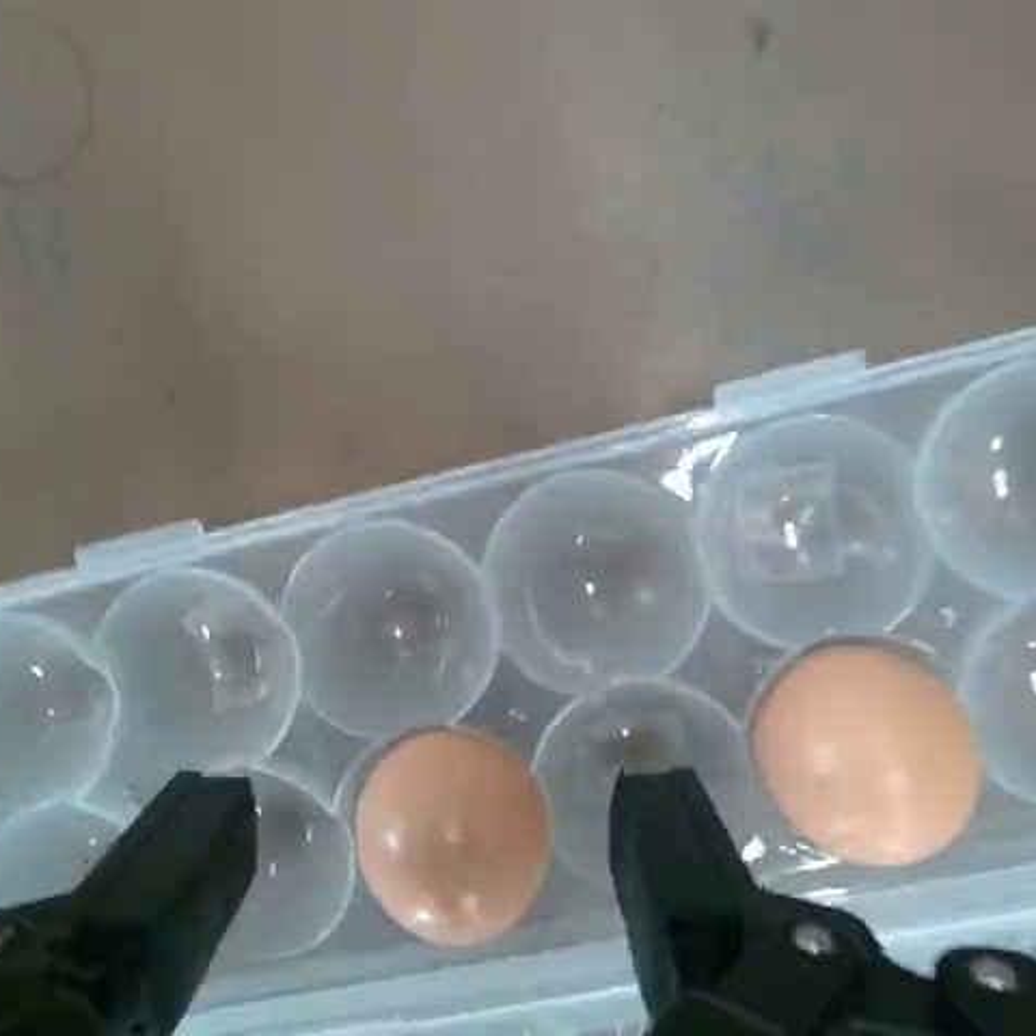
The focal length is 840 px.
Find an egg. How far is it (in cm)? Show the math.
Pixel: (862, 743)
Endpoints: (780, 806), (955, 703)
Apparent span = √((955 − 780)² + (806 − 703)²) = 203 px
True span ≈ 4.0 cm
Distance = focal length × true span / apparent span = 840 × 4.0 / 203 = 16.6 cm
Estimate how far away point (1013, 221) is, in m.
0.192
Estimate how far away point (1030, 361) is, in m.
0.167
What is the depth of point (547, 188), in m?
0.202
